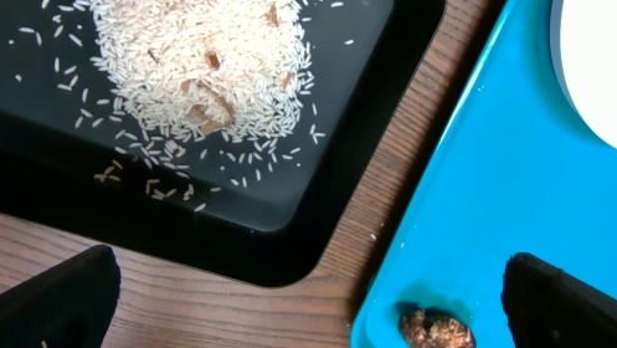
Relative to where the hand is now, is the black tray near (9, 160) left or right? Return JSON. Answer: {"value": "left"}
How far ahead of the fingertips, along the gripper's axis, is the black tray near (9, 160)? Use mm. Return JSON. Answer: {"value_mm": 106}
